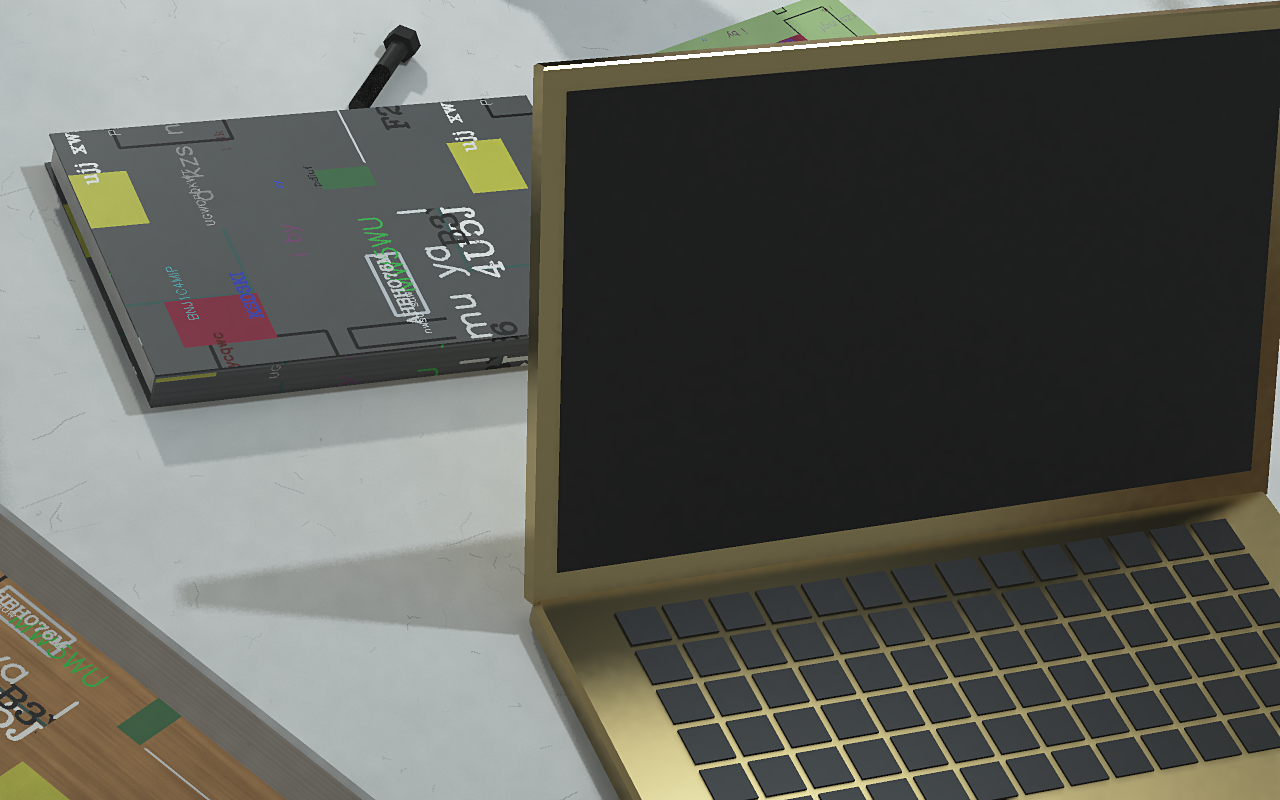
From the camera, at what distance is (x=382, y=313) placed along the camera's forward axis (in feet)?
4.801

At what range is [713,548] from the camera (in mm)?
1402

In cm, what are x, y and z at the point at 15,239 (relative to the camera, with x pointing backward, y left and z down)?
(-147.1, 23.8, -6.1)

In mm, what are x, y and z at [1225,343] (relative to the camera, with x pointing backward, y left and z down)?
(-1480, -225, -22)

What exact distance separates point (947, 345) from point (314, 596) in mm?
252

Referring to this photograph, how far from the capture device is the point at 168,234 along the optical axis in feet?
4.819

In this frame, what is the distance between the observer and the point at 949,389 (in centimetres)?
142.8

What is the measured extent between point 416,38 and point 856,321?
0.292 meters

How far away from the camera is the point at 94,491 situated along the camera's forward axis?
1.382m

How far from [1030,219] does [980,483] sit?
4.02 inches

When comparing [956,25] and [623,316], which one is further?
[956,25]

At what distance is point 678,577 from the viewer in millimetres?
1399

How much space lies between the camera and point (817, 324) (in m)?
1.394

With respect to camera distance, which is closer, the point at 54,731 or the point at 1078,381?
the point at 1078,381

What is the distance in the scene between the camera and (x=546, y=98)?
1319 millimetres

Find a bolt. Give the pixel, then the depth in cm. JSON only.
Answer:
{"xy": [394, 54], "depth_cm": 159.2}

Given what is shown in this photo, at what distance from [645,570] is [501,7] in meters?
0.351

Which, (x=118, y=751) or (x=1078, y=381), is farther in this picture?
(x=118, y=751)
